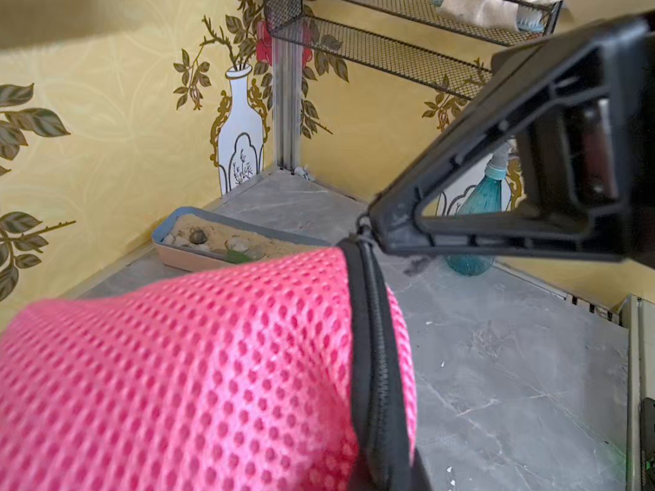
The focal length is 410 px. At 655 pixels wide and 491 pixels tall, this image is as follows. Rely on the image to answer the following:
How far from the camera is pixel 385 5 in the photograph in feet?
1.866

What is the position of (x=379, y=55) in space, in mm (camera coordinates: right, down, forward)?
(95, -312, 703)

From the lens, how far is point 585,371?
1.788 feet

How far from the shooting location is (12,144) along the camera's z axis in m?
0.514

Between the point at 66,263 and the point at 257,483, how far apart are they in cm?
64.1

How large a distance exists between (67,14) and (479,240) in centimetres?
56.8

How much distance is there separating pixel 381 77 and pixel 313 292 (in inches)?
28.37

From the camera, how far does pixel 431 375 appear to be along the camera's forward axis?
53.3 centimetres

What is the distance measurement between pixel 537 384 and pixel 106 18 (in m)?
0.710

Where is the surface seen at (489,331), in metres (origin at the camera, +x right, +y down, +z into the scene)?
(0.245, 0.121, 0.590)

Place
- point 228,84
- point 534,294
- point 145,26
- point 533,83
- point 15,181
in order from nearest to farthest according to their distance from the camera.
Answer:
point 533,83
point 15,181
point 145,26
point 534,294
point 228,84

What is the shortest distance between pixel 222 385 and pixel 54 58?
56.2 cm

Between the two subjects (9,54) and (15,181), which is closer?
(9,54)

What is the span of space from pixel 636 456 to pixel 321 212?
589 millimetres

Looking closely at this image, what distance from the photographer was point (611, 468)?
447mm

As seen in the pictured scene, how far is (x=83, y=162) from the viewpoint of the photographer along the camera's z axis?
589 mm

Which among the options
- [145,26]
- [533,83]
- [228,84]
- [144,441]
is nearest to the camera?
[144,441]

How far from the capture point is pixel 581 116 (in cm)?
10.9

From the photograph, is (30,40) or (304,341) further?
(30,40)

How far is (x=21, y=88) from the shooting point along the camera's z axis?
1.635 ft

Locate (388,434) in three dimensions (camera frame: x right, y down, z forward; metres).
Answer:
(0.012, 0.034, 0.078)

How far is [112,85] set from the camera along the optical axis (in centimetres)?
58.1
